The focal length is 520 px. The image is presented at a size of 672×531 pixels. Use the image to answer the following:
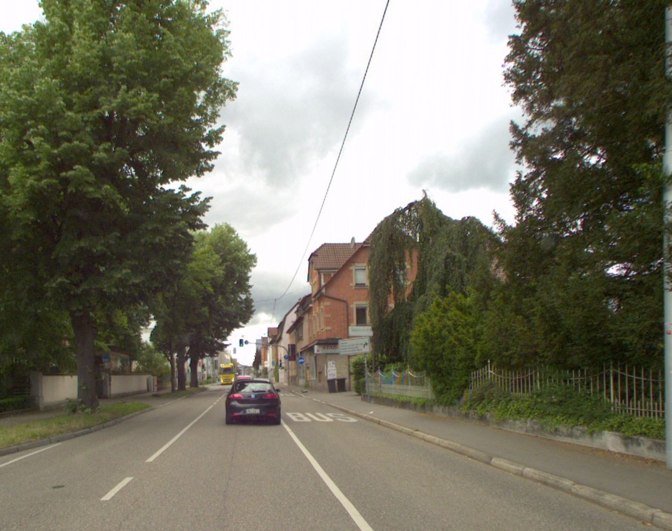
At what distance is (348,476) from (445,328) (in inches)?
351

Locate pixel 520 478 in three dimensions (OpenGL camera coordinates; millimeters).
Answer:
(2645, -3088, -7738)

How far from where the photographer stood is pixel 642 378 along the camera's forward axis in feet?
30.0

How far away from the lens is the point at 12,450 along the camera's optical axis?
9.96 metres

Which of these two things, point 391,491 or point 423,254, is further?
point 423,254

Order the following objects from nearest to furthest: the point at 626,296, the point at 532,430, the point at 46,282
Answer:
the point at 626,296, the point at 532,430, the point at 46,282

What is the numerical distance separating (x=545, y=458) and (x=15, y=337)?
19.9 metres

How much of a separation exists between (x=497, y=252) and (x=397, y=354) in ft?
70.1

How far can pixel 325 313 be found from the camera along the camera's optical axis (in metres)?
40.1

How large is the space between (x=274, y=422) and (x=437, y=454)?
7108 mm

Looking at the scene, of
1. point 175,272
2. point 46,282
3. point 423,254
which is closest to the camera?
point 46,282

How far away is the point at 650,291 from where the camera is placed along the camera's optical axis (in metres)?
8.78

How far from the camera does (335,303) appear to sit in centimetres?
4044

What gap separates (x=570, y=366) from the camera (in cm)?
1112

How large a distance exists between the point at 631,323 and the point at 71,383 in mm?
26036

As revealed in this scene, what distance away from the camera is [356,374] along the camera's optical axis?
32.6 meters

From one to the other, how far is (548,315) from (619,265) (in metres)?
1.46

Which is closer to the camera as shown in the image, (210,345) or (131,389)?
(131,389)

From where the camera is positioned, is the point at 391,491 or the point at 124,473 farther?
the point at 124,473

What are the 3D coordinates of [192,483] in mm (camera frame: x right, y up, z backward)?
(-2014, -2976, -6657)

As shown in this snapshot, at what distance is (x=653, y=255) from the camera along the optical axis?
849 cm

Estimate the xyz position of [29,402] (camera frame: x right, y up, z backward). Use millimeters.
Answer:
(-13911, -5888, -20880)

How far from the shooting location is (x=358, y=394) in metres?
31.1
